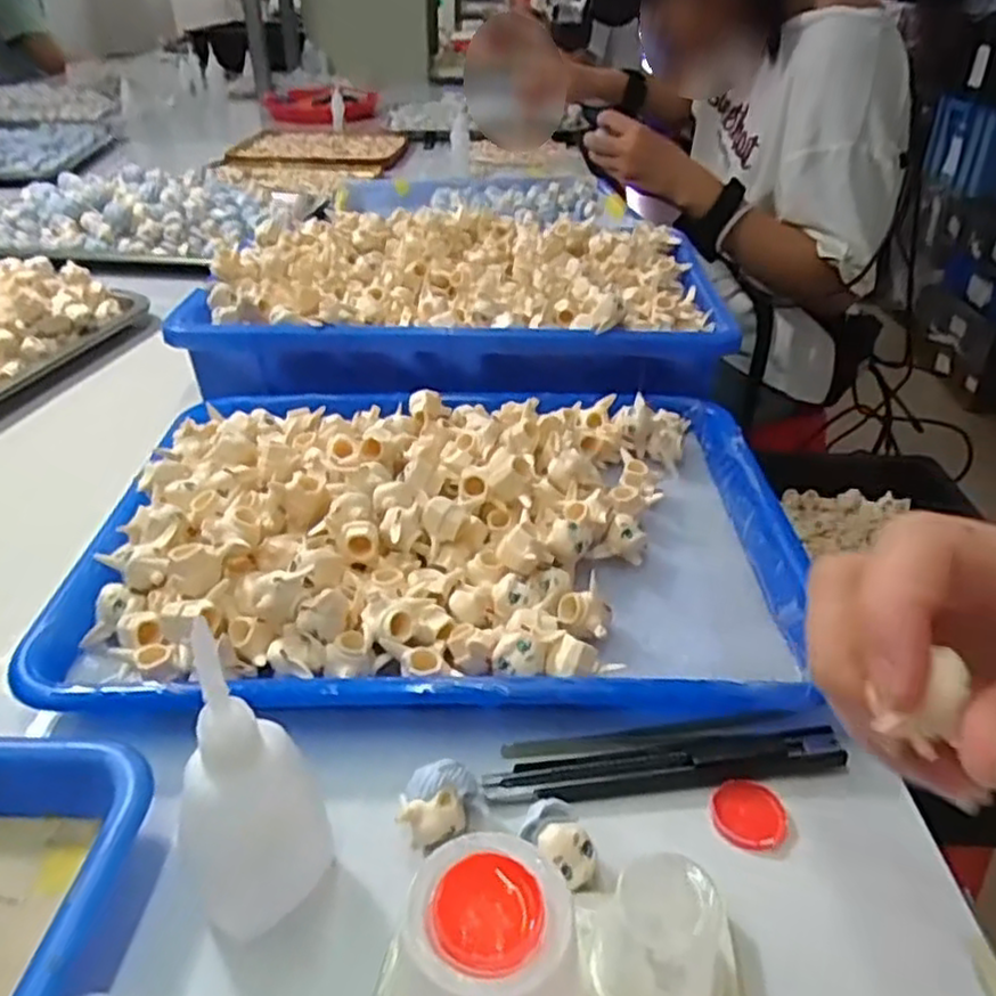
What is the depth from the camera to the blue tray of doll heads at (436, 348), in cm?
58.9
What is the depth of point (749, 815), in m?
0.28
